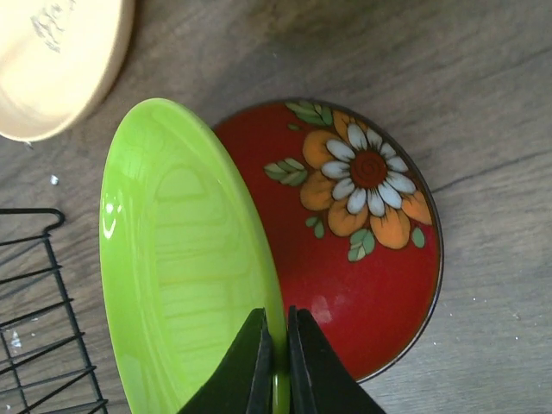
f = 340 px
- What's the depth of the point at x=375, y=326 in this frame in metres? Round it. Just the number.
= 0.17
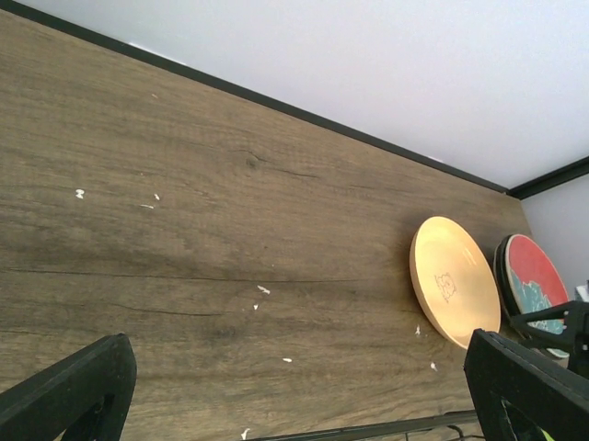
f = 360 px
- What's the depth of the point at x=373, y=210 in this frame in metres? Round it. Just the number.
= 0.51
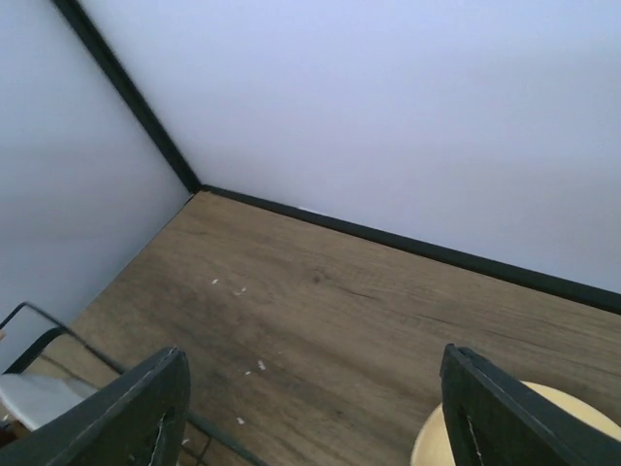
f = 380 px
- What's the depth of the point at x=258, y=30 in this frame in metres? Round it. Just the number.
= 0.44
